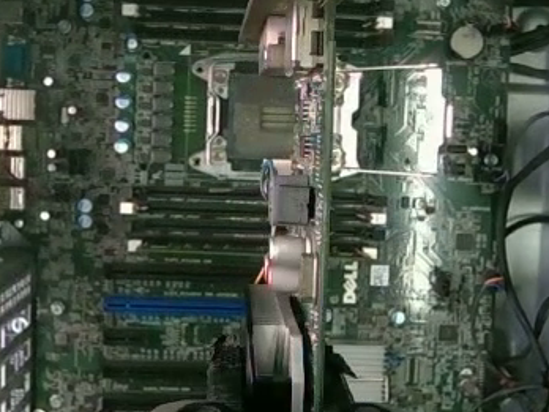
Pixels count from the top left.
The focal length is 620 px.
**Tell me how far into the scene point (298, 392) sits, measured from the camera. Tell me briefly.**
Depth: 12.2 cm.

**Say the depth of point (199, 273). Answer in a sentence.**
The depth is 38.0 cm.

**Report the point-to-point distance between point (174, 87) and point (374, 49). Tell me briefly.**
~12.3 cm

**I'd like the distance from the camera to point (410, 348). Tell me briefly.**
Approximately 39.8 cm.

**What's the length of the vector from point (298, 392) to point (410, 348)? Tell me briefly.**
Approximately 29.2 cm.

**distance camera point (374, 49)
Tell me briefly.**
Depth: 37.4 cm.

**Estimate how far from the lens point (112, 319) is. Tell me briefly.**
About 38.1 cm.

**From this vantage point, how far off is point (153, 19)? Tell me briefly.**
35.9 cm from the camera.

